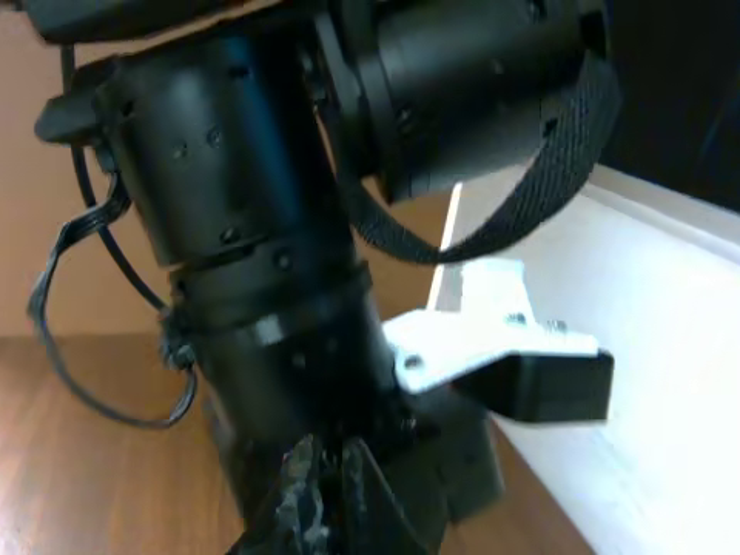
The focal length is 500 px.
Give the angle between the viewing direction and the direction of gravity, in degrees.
65
